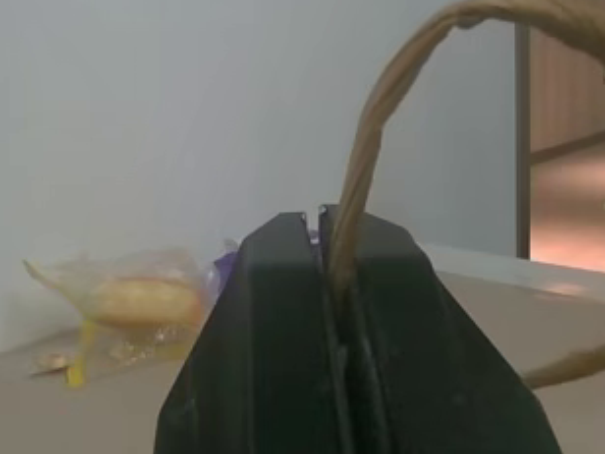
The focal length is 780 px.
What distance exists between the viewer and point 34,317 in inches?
27.79

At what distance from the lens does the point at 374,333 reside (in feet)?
0.225

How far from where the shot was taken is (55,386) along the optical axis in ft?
2.008

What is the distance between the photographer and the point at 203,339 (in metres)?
0.075

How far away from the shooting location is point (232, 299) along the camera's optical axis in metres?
0.076

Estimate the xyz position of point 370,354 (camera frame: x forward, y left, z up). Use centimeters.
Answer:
(6.7, -0.6, -1.1)

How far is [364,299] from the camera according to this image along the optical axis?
0.072 m

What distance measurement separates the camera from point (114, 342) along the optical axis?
2.125ft

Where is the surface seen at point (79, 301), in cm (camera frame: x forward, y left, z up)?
(64.9, 19.0, -6.3)

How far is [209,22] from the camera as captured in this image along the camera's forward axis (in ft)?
2.678

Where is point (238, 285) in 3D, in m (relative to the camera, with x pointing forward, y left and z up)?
(0.076, 0.006, -0.006)

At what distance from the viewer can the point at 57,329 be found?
0.725m
